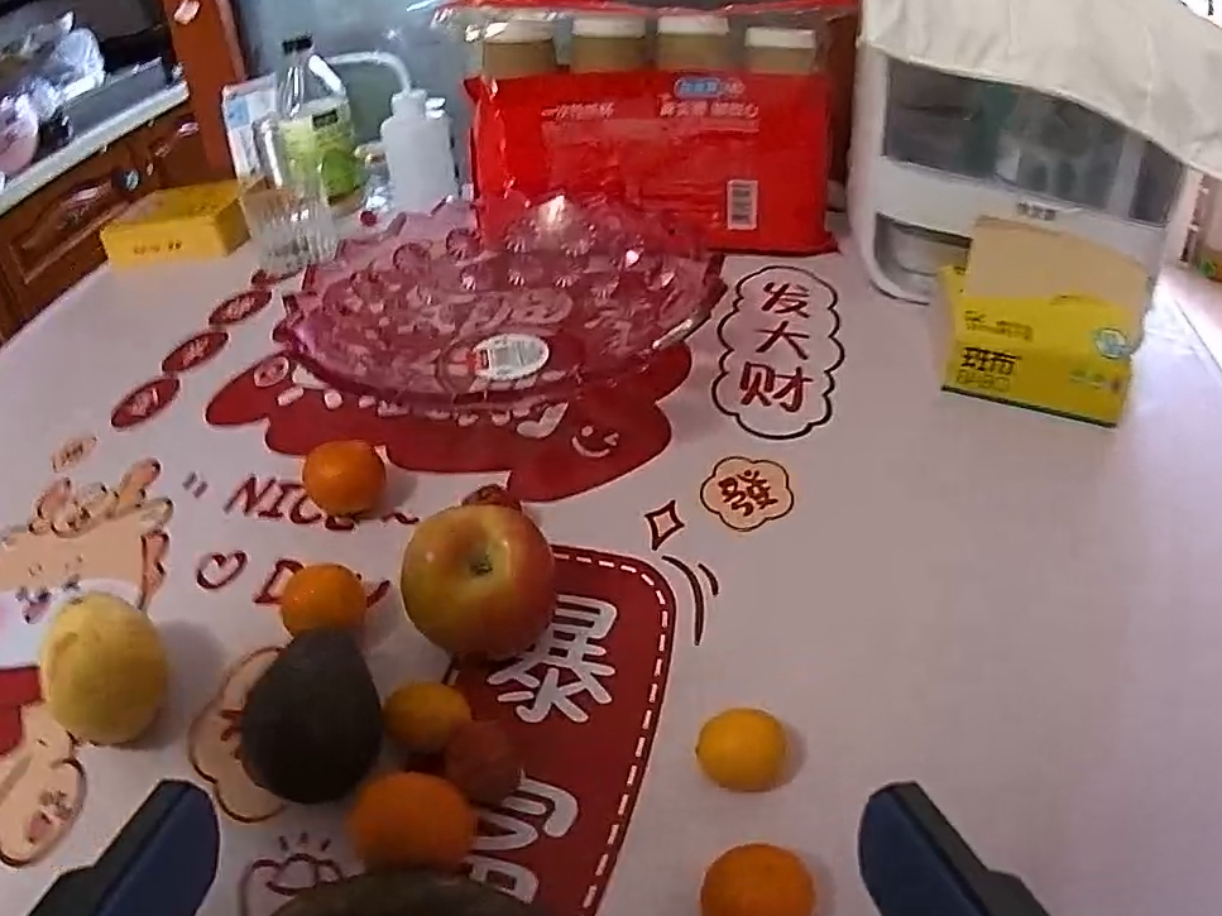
[request] Starting your eye at the pear in the image and moving it to the dark avocado, does your gaze move left or right?
[reply] Right.
[request] If I put my fingers on the right side of the pear, from the camera's view, are they between the pear and the dark avocado?
[reply] Yes.
